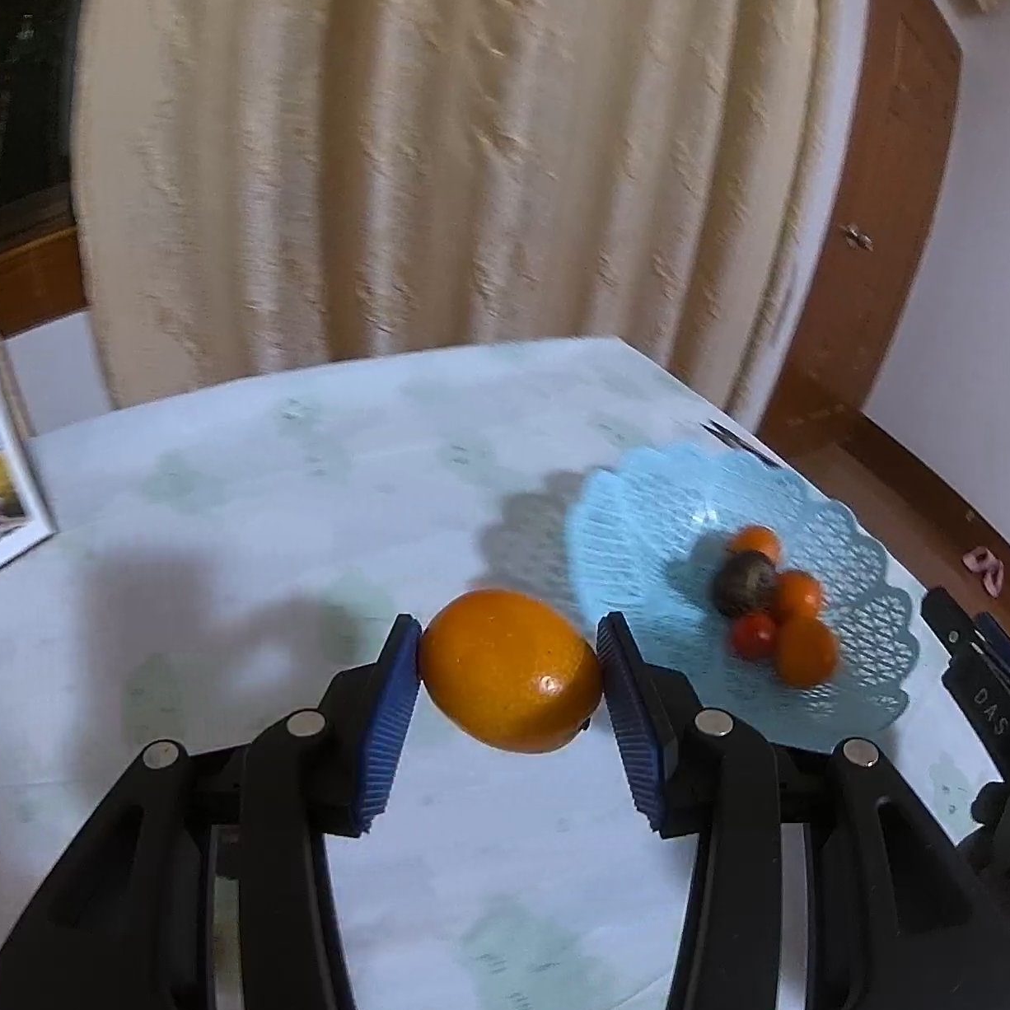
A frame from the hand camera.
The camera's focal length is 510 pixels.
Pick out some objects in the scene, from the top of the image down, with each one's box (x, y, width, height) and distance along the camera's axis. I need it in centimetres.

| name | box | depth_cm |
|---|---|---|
| light blue plastic basket | [566, 444, 353, 307] | 30.5 |
| dark brown round fruit | [711, 550, 66, 68] | 25.5 |
| small red tomato | [729, 611, 48, 50] | 24.4 |

